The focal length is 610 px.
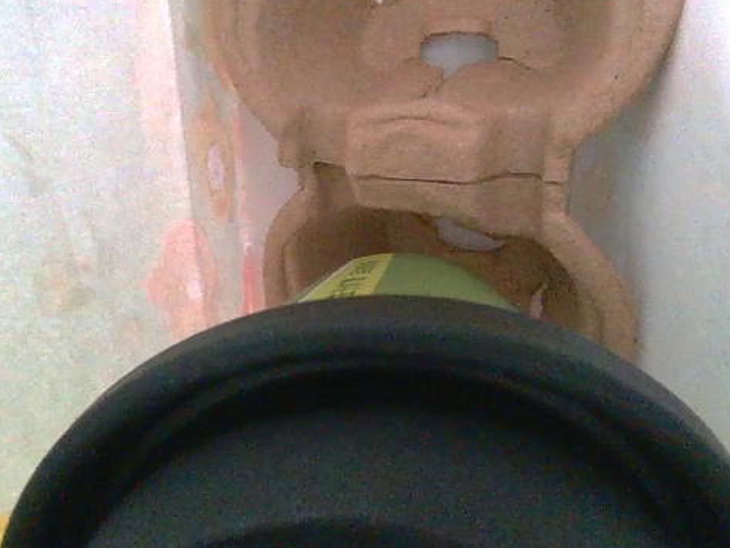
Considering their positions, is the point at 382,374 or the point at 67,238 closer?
the point at 382,374

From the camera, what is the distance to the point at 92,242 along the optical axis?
0.218 m

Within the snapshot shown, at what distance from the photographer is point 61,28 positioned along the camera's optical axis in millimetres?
193

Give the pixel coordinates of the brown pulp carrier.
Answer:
(449,153)

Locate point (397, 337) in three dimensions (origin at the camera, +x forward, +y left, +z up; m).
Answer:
(0.063, -0.003, -0.007)

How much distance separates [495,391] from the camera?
2.58 inches

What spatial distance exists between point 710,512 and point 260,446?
1.94 inches

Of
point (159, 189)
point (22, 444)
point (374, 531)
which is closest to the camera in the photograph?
point (374, 531)

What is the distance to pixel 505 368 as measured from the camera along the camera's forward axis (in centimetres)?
6.3

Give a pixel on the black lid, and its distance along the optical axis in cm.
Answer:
(386,450), 5.9 cm

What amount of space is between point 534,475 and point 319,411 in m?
0.023

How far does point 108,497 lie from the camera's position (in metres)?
0.070

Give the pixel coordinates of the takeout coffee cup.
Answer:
(394, 277)

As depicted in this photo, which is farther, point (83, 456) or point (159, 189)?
point (159, 189)

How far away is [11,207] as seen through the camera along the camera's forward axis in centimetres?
21.6

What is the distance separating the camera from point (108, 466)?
0.222 feet

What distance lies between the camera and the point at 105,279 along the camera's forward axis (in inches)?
8.77

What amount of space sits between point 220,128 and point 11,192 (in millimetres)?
83

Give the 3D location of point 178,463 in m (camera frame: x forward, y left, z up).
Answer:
(0.064, 0.020, -0.020)

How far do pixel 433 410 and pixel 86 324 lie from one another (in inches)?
7.87
